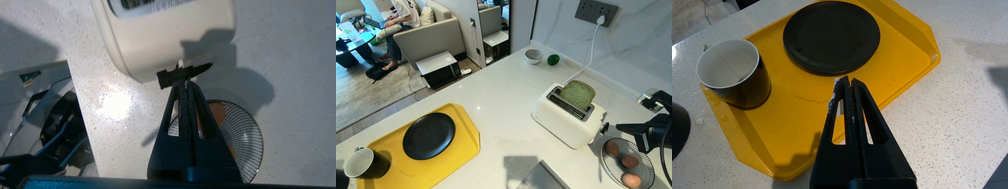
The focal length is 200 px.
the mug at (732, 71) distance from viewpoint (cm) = 33.0
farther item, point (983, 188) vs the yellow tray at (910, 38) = yellow tray at (910, 38)
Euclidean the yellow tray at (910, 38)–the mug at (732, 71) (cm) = 35.9
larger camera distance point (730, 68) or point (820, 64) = point (820, 64)
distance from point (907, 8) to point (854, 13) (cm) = 14.1
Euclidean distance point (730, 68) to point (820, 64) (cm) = 15.7
